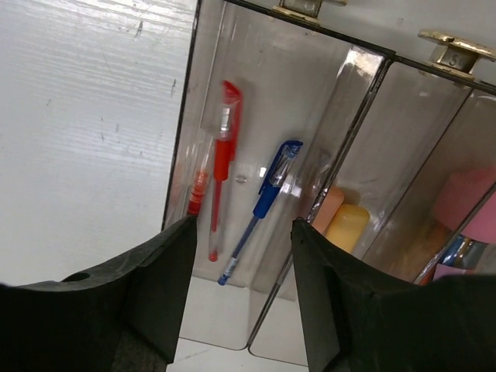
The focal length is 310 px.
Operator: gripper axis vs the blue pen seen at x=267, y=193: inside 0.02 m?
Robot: no
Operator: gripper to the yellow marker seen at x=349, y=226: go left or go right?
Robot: right
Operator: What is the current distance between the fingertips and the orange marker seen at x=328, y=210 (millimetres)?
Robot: about 85 mm
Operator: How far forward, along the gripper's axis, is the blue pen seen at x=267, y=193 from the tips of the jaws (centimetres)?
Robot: about 5.4 cm
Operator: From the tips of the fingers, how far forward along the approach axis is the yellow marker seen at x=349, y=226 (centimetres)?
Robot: about 3.5 cm
